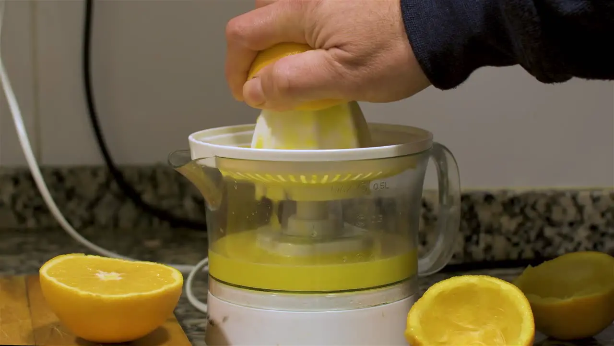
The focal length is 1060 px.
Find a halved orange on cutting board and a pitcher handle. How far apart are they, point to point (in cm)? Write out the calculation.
Halved orange on cutting board: pixel (109, 295), depth ≈ 60.6 cm
Pitcher handle: pixel (445, 212), depth ≈ 68.3 cm
Offset across the image ≈ 20.7 cm
Depth offset = 68.3 − 60.6 = 7.7 cm
Distance = √(offset across the image² + depth offset²) = √(20.7² + 7.7²) = 22.1 cm
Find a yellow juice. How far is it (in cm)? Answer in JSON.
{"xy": [310, 269], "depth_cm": 61.5}
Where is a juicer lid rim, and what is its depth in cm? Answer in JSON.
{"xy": [306, 155], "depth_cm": 58.9}
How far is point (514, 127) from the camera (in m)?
0.856
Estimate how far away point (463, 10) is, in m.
0.561
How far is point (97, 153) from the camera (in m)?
0.879
